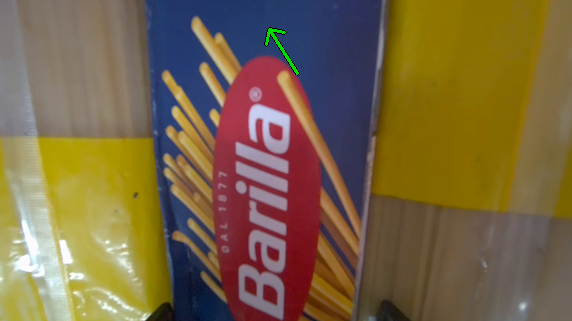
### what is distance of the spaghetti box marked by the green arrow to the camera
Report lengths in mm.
Approximately 65 mm.

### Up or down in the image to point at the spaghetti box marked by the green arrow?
Up, in the image.

